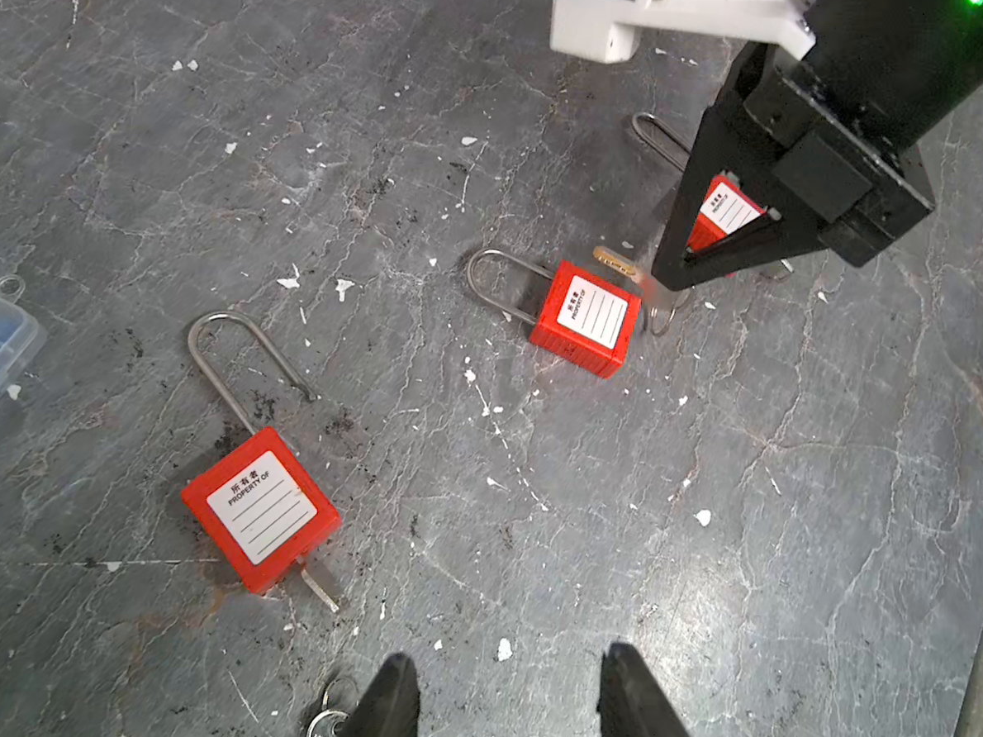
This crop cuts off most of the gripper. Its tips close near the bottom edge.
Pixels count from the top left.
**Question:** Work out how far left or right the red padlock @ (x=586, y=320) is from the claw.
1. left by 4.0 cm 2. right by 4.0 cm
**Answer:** 2

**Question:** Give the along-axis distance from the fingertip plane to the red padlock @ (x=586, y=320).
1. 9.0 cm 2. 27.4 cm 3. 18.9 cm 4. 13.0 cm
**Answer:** 3

